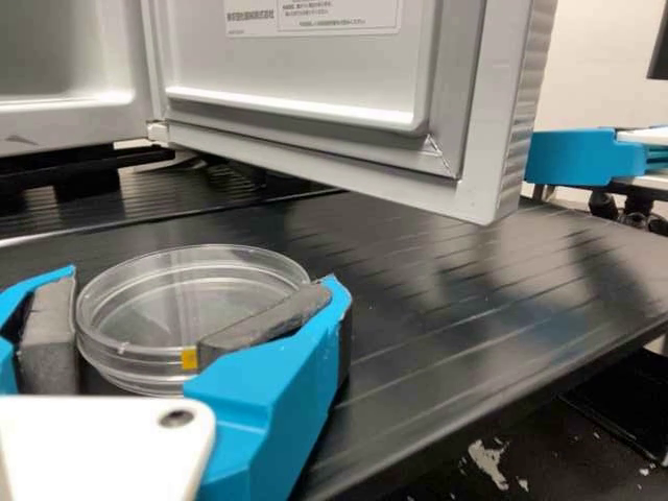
Query: Distance of the spot at pixel (41,183) from the lens, in inches?
Result: ~15.8 inches.
Query: Judging by depth only, is the spot at pixel (225,166) nearer to the viewer than the spot at pixel (88,189)? Reply YES or NO.
Result: NO.
Query: Which is closer: the spot at pixel (50,156), the spot at pixel (428,449)?
Result: The spot at pixel (428,449).
Query: What's the additional depth of the spot at pixel (353,281) compared with the spot at pixel (477,142), in inches?
Result: ~1.7 inches.
